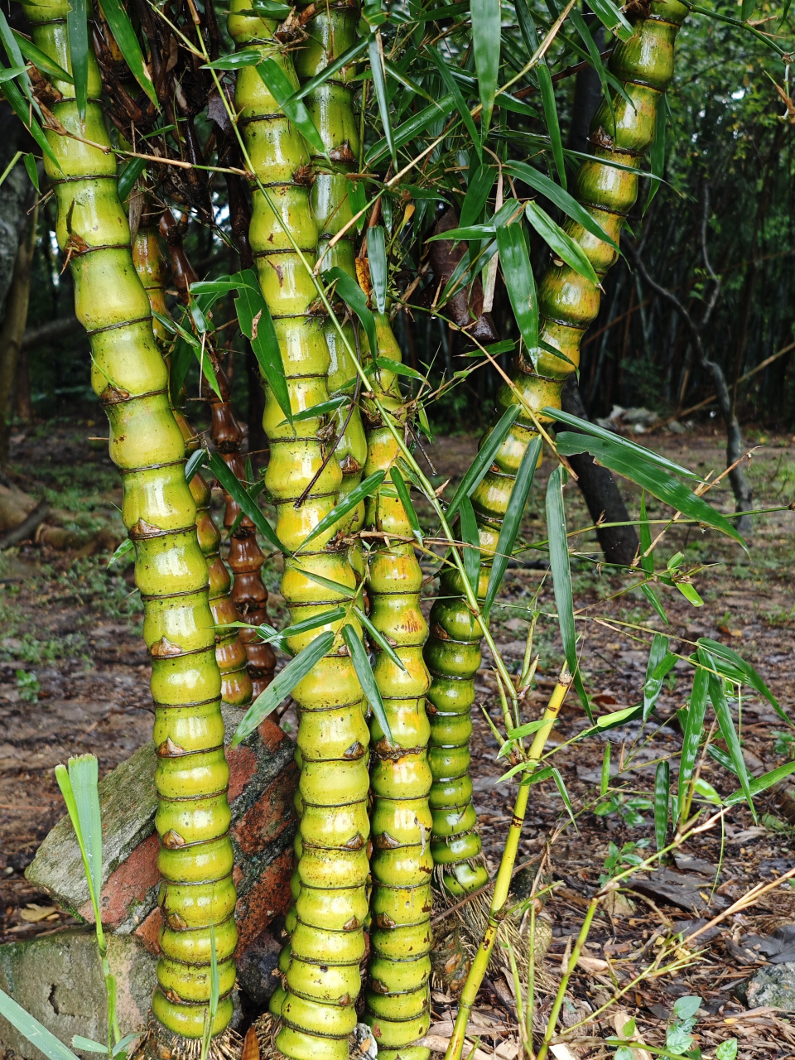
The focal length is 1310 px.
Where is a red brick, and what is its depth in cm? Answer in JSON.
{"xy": [264, 900], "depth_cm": 105.4}
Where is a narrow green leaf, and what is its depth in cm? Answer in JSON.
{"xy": [564, 579], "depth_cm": 85.2}
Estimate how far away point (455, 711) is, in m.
1.06
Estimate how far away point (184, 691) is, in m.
0.93
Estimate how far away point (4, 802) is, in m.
1.46
